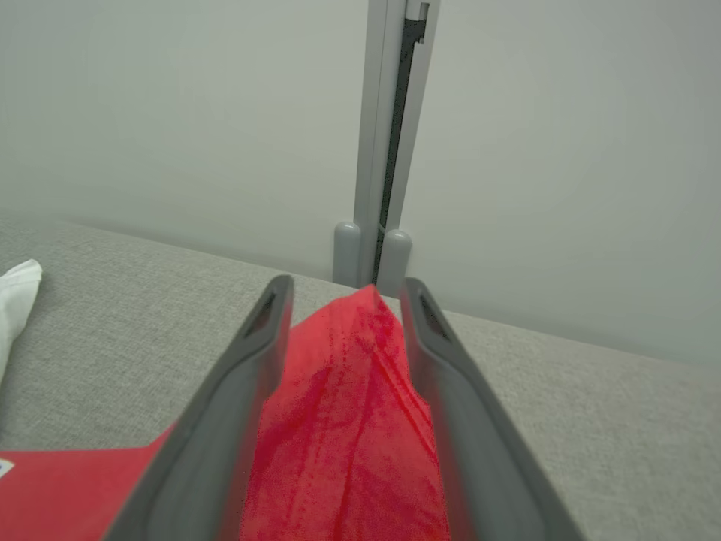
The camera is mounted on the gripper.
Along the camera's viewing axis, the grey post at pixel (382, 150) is 0.46 metres out.
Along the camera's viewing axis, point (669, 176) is 0.39 metres out.
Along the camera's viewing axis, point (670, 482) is 0.17 metres out.
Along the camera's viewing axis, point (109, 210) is 0.63 metres out.
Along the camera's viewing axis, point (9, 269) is 0.24 metres out.
